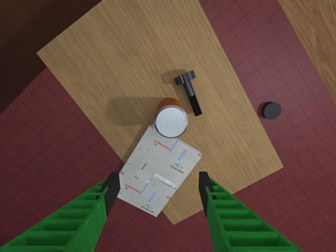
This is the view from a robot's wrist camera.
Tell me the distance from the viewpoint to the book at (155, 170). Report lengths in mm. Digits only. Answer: 480
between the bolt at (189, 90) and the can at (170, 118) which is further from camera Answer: bolt
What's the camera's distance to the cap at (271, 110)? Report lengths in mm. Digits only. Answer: 438
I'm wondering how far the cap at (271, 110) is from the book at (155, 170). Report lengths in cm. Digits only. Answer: 33.4
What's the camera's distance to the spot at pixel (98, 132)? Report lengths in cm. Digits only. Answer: 46.7
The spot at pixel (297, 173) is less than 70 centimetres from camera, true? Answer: Yes
